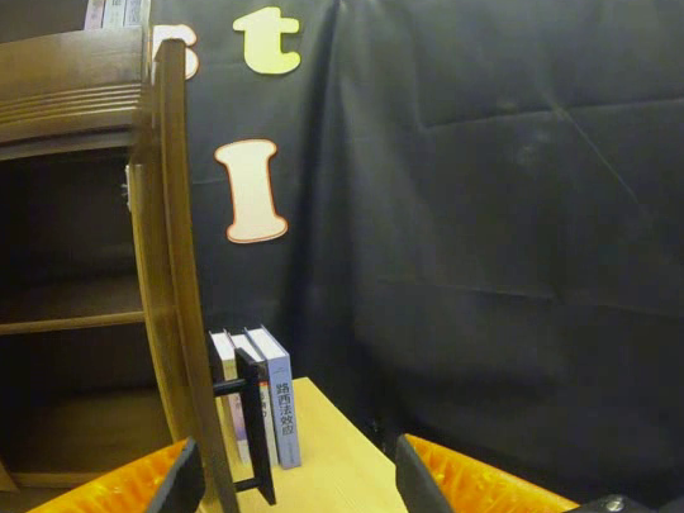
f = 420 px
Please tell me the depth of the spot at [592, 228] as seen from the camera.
The camera is 686mm from the spot at [592, 228].
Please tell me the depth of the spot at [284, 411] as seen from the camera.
The camera is 601mm from the spot at [284, 411].
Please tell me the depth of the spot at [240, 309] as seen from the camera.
The camera is 1104mm from the spot at [240, 309].
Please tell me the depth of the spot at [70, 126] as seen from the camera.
The camera is 336mm from the spot at [70, 126].
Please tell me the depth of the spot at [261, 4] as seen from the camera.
The camera is 1043mm from the spot at [261, 4].
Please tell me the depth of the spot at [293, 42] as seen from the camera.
The camera is 1104mm from the spot at [293, 42].
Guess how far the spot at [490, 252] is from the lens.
Looks like 876mm.
